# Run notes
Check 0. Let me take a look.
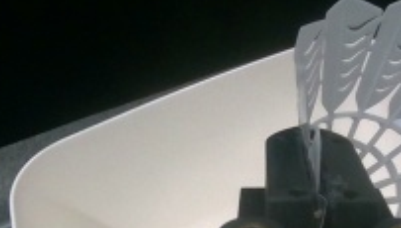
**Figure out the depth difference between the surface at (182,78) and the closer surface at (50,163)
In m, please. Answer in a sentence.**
How much farther the surface at (182,78) is than the surface at (50,163) from the camera: 1.150 m.

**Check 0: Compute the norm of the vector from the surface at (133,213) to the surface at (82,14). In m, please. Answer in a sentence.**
The direct distance between the surface at (133,213) and the surface at (82,14) works out to 0.955 m.

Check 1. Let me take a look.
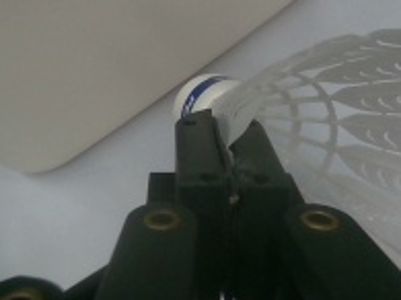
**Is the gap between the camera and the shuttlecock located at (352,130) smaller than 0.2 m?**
Yes.

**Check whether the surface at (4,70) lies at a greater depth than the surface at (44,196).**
No.

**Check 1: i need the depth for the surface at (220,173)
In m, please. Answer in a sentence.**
The distance between the camera and the surface at (220,173) comes out to 0.084 m.

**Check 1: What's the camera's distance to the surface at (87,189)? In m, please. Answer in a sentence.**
From where the picture was taken, the surface at (87,189) is about 0.245 m away.

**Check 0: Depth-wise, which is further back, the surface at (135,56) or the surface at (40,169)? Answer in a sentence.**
Of the two, the surface at (135,56) and the surface at (40,169), the farther is the surface at (135,56).

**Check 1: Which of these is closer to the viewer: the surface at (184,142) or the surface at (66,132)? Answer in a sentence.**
Comparing how far the surface at (184,142) and the surface at (66,132) are from the camera, the nearer is the surface at (184,142).

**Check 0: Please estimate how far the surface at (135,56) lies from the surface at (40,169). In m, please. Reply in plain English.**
Straight-line distance, the surface at (135,56) to the surface at (40,169): 1.068 m.

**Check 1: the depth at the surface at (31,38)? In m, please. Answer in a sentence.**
The z-distance from the camera to the surface at (31,38) is 0.165 m.

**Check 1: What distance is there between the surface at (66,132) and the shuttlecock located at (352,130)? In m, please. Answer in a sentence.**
The straight-line distance between the surface at (66,132) and the shuttlecock located at (352,130) is 0.138 m.

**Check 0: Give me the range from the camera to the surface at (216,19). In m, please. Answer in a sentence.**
Along the camera's viewing axis, the surface at (216,19) is 1.339 m out.

